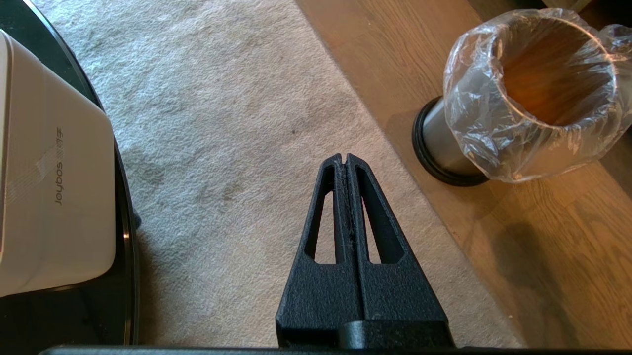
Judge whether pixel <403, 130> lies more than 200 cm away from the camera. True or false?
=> False
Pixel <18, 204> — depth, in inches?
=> 6 in
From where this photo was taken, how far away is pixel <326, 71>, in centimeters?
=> 81 cm
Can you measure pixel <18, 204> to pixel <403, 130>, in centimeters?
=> 73 cm
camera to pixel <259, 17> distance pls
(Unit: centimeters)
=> 84 cm
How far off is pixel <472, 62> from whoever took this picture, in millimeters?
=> 494 mm
